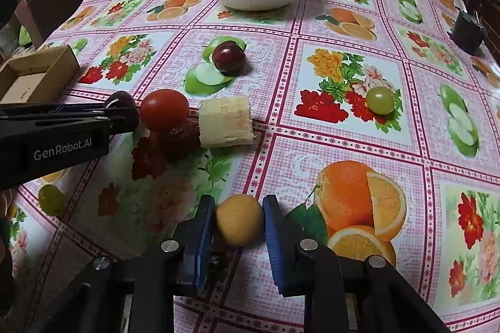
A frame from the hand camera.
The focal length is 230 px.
- What width must the gripper clear to close on the tan round fruit near (240, 216)? A rough figure will do. Reply in plain English.
- 0.02 m
- Distance, the tan round fruit near (240, 216) to the box near (52, 69)? A rough figure will do. Reply in plain English.
- Straight line: 0.25 m.
- Pick the farther one: the tan round fruit near (240, 216) or the box. Reply in plain English.
- My answer is the box.
